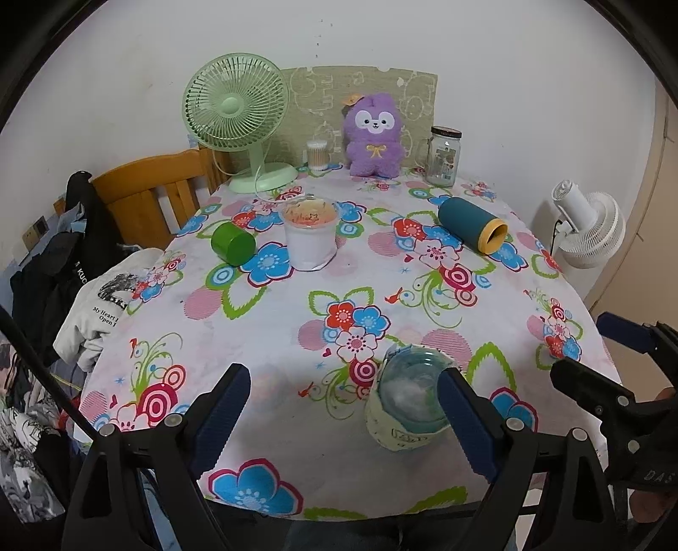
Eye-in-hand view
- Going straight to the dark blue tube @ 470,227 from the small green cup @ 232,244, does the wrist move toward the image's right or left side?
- right
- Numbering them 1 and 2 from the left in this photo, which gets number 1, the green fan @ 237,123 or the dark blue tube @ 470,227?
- the green fan
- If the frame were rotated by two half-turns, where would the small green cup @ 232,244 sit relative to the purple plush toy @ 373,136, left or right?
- left
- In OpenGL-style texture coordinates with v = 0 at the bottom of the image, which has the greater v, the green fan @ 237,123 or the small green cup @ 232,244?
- the green fan
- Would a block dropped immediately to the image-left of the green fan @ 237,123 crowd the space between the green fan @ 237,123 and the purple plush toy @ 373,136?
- no
